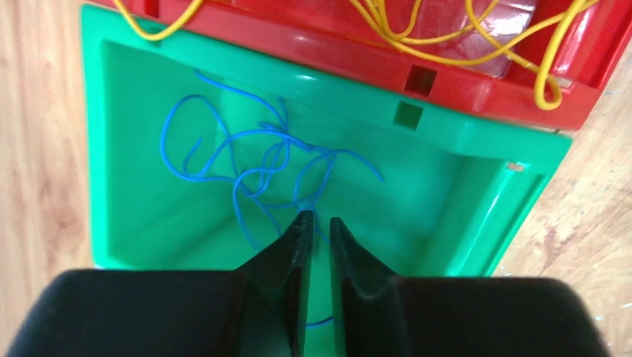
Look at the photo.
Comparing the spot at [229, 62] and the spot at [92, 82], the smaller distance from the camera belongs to the spot at [229, 62].
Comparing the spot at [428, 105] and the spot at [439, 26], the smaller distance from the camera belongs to the spot at [428, 105].
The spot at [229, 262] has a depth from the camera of 0.17 metres.
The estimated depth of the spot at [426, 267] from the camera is 0.16 metres.
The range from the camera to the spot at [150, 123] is 0.15 metres.
